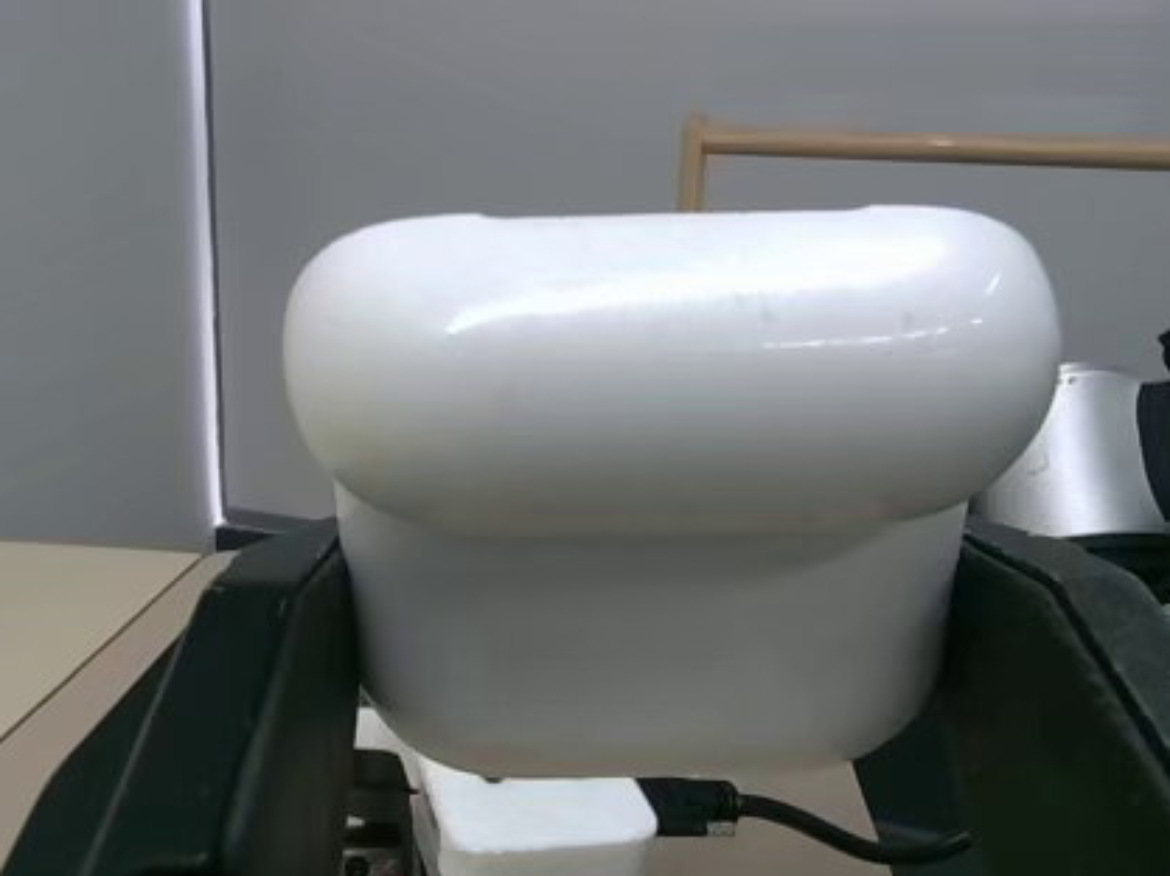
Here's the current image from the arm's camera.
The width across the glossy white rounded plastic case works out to 0.05m.
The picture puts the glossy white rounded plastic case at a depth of 0.07m.
